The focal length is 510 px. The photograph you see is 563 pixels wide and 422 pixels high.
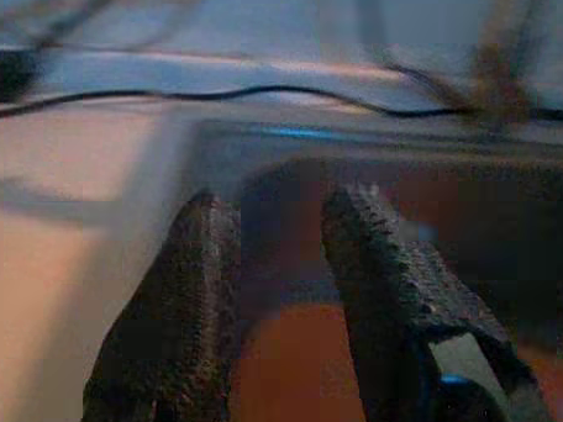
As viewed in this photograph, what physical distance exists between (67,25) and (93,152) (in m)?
0.145

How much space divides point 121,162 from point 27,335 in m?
0.153

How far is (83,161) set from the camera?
1.033 ft

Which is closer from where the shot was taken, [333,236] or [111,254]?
[333,236]

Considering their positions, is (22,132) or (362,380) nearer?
(362,380)

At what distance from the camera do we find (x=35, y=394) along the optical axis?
170mm

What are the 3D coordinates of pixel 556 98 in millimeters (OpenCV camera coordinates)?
(248, -103, 462)

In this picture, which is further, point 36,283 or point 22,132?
point 22,132

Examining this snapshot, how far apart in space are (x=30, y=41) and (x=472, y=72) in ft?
1.239

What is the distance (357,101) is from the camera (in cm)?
43.0

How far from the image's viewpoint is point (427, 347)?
64 mm

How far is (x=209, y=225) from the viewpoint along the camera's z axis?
87 millimetres

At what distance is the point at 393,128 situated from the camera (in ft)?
1.348

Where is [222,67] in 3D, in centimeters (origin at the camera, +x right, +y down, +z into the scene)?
(-5.0, -12.3, 41.6)

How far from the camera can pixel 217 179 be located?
318 millimetres

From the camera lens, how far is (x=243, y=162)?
1.120 feet

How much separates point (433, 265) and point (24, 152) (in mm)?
308

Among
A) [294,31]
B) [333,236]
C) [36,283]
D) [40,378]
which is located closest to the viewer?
[333,236]

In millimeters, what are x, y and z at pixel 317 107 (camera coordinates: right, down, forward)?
(31, -88, 424)

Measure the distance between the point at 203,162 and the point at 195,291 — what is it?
27.0 cm

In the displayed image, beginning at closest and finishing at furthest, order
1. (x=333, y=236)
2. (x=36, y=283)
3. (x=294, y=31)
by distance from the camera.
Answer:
(x=333, y=236) < (x=36, y=283) < (x=294, y=31)

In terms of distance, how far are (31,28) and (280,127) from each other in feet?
0.743

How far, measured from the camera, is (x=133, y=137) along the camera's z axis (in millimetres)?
350
